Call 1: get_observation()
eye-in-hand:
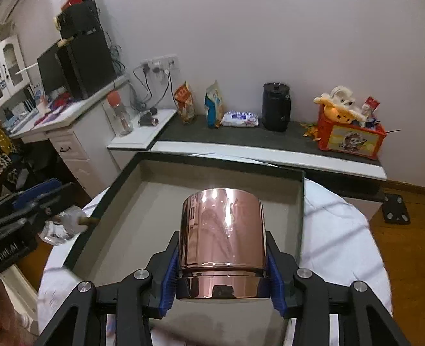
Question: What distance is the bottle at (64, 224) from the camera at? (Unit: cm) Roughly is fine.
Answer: 13

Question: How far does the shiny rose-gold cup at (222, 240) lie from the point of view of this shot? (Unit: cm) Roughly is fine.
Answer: 9

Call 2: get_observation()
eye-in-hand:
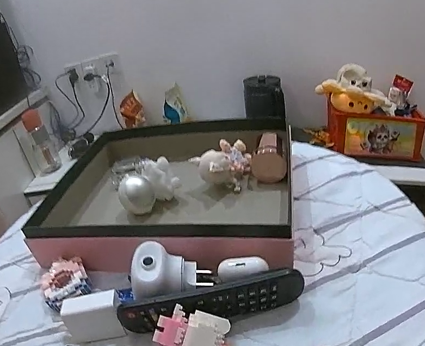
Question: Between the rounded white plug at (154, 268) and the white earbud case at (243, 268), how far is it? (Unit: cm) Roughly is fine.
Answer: 7

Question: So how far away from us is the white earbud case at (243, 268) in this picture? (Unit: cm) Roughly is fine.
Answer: 26

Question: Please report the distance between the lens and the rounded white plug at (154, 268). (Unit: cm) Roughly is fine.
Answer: 25

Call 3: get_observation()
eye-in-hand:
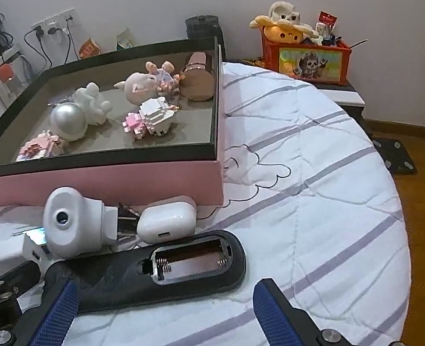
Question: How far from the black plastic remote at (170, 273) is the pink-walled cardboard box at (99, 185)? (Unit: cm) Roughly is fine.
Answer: 9

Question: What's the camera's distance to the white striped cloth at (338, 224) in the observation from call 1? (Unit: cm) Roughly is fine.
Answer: 24

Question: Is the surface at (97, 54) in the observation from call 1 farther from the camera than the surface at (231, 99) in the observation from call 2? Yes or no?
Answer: No

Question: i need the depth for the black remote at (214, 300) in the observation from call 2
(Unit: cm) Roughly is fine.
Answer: 24

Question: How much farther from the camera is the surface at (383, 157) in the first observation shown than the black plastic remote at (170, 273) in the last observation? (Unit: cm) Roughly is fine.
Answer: 79

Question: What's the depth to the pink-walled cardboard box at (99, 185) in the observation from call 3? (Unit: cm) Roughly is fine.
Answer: 21

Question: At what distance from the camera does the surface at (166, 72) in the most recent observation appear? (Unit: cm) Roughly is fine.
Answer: 32

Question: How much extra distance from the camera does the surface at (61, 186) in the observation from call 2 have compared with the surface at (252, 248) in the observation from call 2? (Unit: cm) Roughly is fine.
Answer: 13

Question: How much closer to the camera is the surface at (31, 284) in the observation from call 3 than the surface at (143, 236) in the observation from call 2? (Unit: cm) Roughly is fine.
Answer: 15

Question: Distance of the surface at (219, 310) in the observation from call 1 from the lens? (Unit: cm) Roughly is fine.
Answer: 19

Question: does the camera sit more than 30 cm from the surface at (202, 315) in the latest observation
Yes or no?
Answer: No

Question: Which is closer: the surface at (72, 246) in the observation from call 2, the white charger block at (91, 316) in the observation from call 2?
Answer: white charger block at (91, 316) in the observation from call 2

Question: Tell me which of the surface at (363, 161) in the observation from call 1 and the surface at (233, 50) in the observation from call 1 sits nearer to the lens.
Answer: surface at (363, 161) in the observation from call 1

